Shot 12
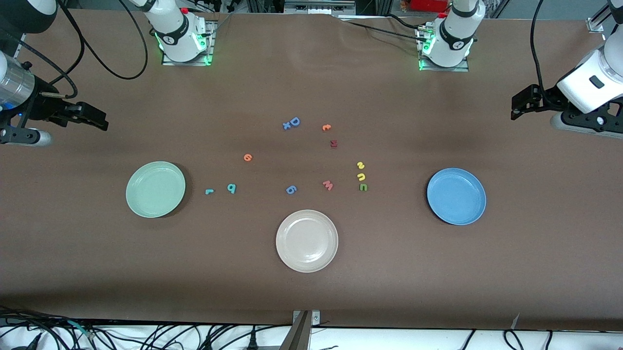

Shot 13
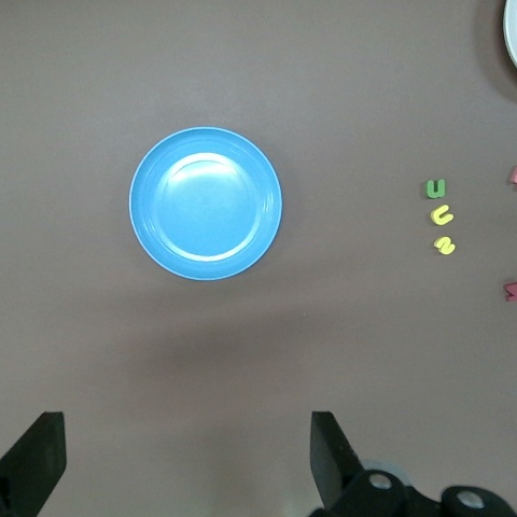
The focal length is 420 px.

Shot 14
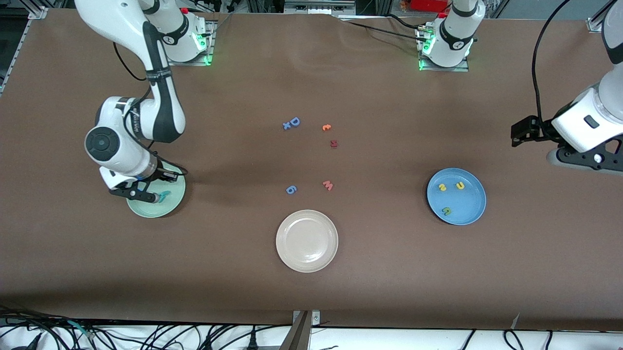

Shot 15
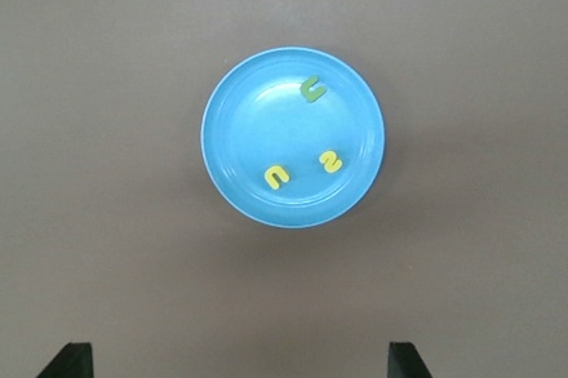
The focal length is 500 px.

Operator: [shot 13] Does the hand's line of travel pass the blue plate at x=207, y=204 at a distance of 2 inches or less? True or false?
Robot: false
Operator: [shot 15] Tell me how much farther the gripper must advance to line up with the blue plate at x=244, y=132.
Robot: 15.8 inches
